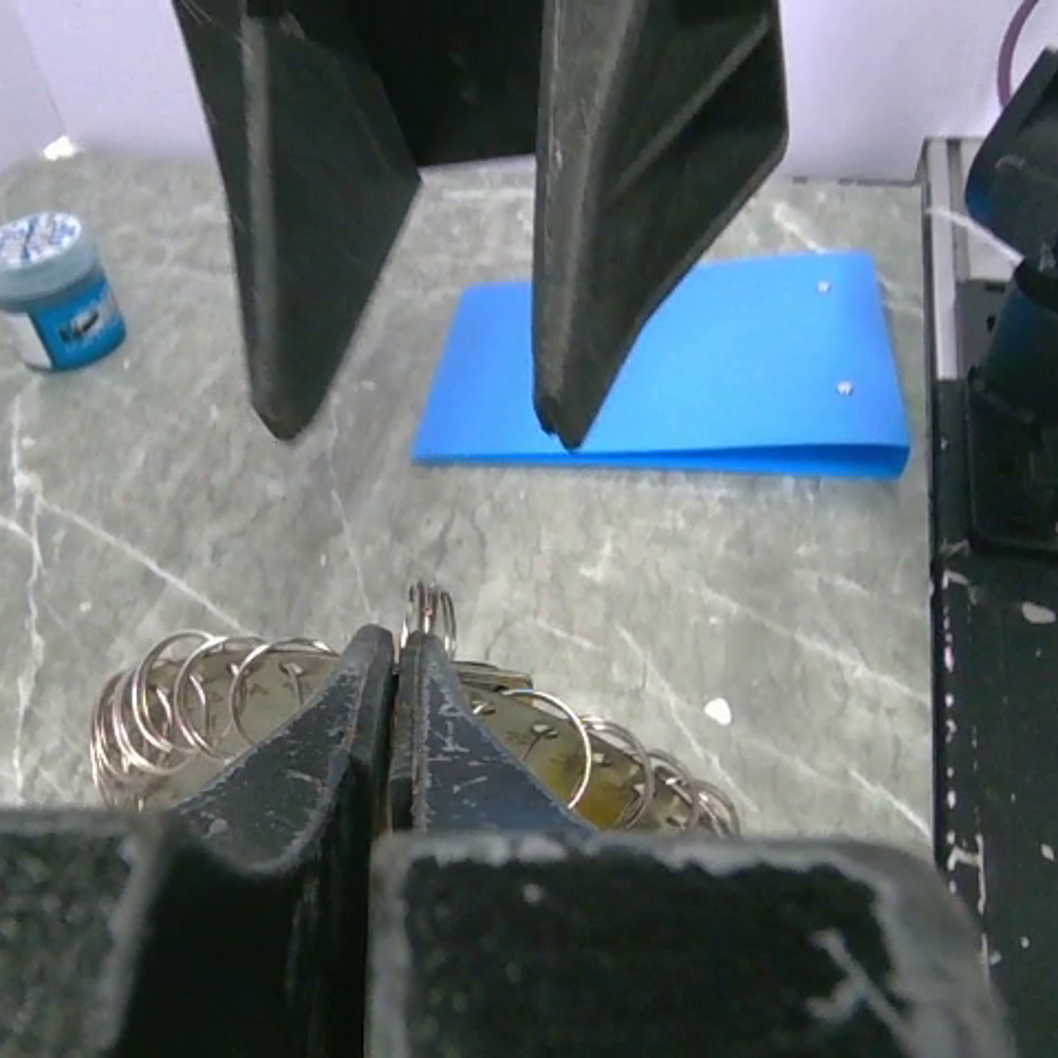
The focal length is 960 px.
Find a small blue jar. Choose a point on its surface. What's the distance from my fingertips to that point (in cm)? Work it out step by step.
Where the fingertips would meet: pixel (403, 647), depth: about 14.9 cm
Small blue jar: pixel (45, 281), depth: about 52.3 cm
Forward = object depth - fingertip depth = 52.3 - 14.9 = 37.4 cm
Right of the fingertips: about -21.4 cm
Down from the fingertips: about -15.8 cm
Total distance = sqrt(forward^2 + right^2 + down^2) = sqrt(37.4^2 + (-21.4)^2 + (-15.8)^2) = 45.9 cm
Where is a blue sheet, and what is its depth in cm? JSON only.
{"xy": [759, 380], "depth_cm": 45.4}
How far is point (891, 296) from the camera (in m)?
0.52
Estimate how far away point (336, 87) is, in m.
0.18
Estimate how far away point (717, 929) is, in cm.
3.2
